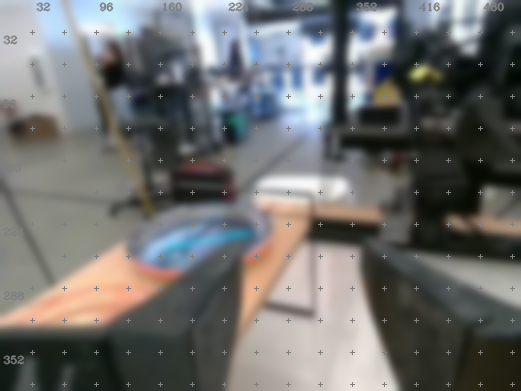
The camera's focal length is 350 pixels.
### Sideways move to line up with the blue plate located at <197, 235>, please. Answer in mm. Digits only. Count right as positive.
-95

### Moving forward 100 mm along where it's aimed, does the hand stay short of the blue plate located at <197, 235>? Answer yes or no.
Yes

